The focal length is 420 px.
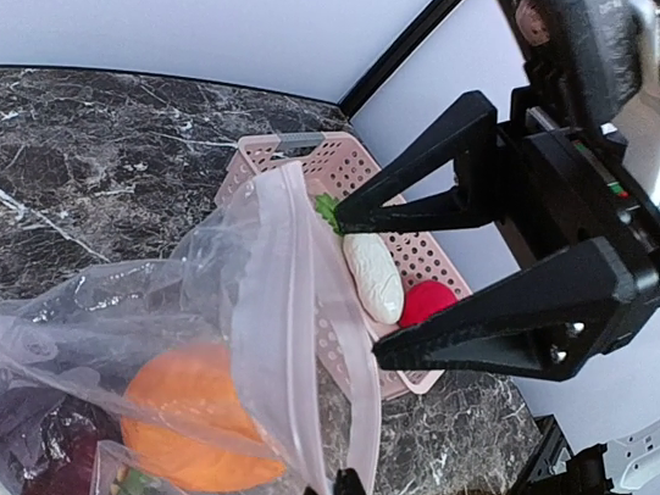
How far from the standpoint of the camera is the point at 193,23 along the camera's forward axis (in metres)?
0.499

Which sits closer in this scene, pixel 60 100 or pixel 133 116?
pixel 60 100

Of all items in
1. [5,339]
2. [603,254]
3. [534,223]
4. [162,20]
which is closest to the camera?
[603,254]

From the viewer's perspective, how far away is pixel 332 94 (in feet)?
2.633

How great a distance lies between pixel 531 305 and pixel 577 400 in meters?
0.680

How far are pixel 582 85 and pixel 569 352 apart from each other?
89mm

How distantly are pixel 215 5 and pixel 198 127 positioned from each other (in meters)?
0.178

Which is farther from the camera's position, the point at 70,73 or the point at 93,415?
the point at 70,73

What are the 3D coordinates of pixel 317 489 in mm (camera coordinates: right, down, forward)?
(-2, 49, 75)

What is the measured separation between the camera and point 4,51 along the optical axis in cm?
35.7

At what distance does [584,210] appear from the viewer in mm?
114

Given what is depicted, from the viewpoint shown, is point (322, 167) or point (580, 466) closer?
point (580, 466)

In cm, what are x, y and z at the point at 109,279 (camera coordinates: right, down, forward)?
(-17.6, 2.5, 30.1)

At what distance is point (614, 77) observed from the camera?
0.084 m

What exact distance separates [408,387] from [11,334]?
12.67 inches

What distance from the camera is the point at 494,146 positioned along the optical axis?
16.2 centimetres

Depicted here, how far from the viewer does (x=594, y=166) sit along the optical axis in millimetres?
122

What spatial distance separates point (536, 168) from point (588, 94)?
4.8cm

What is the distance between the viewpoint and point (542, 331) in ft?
0.445

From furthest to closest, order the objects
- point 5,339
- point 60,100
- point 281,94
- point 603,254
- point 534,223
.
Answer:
point 281,94
point 60,100
point 5,339
point 534,223
point 603,254

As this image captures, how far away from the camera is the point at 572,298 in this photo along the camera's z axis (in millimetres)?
101

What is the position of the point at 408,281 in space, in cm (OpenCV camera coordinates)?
(10.4, 4.4, 55.0)
